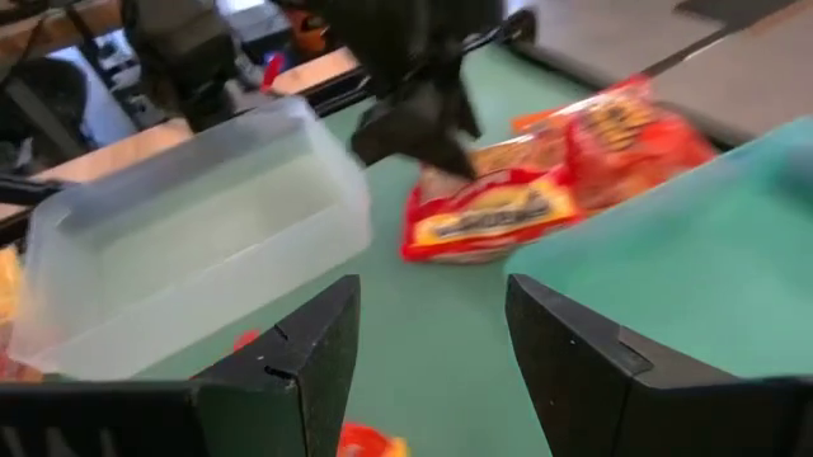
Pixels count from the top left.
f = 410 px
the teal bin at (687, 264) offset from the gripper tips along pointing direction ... 0.17 m.
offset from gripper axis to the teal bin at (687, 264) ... Right by 0.19 m and down by 0.07 m.
